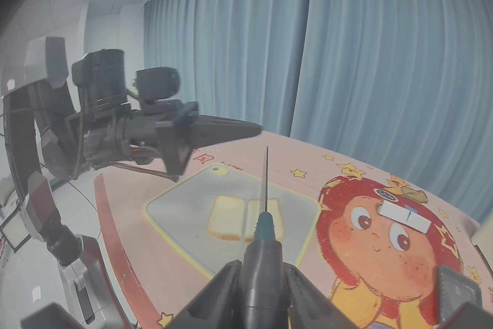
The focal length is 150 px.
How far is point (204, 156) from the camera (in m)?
0.39
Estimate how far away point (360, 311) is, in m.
0.12
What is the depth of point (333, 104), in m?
0.78
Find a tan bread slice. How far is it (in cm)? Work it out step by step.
Location: (226, 214)
Edge pixels: (209, 215), (242, 220)
Span in pixels = sqrt((242 - 209)**2 + (220 - 215)**2) = 33 px
Actual span ~ 4.8 cm
Depth = focal length * actual span / span in pixels = 150 * 4.8 / 33 = 21.8 cm
